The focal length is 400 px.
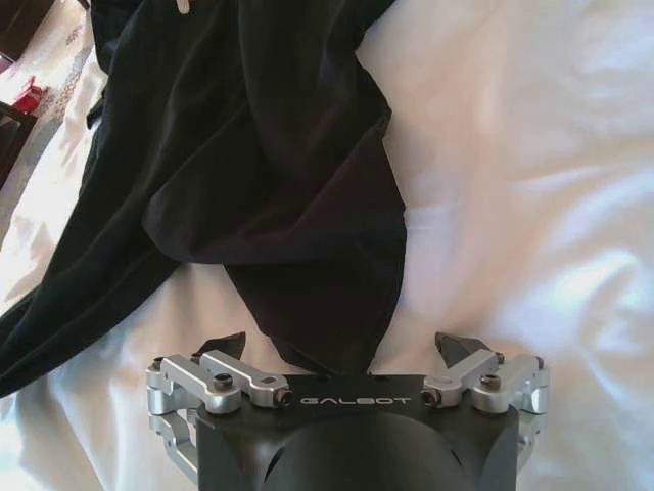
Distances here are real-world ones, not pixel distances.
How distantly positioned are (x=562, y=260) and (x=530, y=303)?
0.024 meters

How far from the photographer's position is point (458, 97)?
242 mm

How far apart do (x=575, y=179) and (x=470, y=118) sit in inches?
2.73

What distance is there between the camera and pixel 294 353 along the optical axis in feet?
0.726

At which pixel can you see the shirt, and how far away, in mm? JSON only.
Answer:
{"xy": [257, 165], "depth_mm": 282}

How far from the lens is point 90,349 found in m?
0.317

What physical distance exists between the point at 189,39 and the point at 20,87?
354.2 centimetres

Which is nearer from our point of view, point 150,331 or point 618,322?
point 618,322

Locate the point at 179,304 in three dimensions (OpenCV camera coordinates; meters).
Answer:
(-0.102, 0.040, 0.283)

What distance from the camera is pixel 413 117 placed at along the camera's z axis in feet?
0.835

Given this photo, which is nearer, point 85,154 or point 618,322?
point 618,322

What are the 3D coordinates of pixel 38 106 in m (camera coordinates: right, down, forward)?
(-2.079, -1.033, 2.893)

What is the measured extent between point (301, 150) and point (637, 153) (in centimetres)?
17.9

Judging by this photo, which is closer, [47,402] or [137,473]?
[137,473]

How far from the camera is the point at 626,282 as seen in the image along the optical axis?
0.537 feet

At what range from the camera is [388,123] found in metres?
0.264

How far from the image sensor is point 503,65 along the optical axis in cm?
23.4

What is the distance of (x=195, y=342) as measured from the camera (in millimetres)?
259
